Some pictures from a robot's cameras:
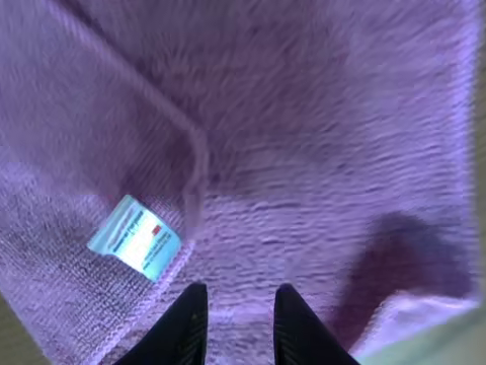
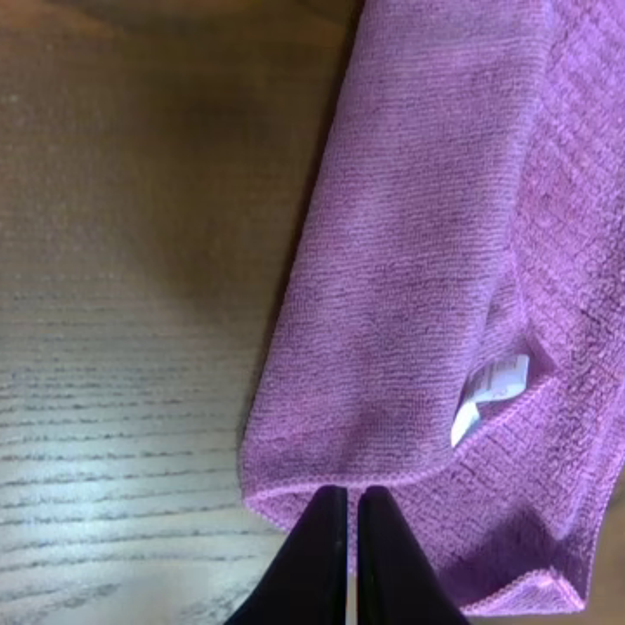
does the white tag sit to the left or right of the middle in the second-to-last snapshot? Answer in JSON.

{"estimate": "left"}

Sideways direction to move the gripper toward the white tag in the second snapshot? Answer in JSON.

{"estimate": "right"}

